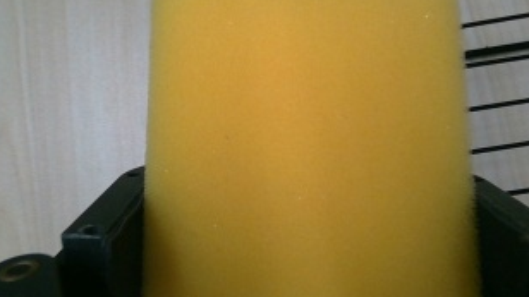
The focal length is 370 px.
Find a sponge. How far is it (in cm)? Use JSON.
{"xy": [304, 167], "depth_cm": 6.7}
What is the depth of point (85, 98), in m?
0.19
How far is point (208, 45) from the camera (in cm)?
7.0
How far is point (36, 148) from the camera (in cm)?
18.9
